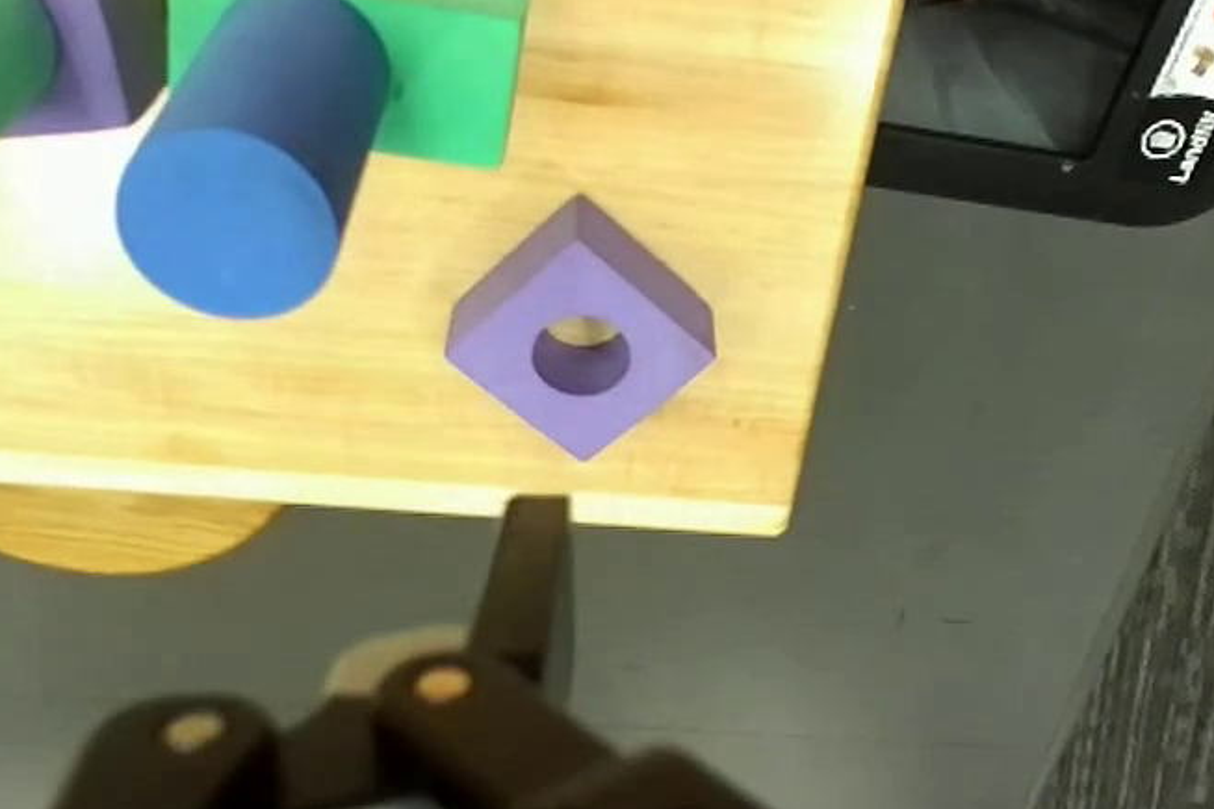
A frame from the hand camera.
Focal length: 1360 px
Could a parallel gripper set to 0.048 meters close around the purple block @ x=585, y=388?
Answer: No.
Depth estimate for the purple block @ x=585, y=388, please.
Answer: I'd estimate 20.7 inches.
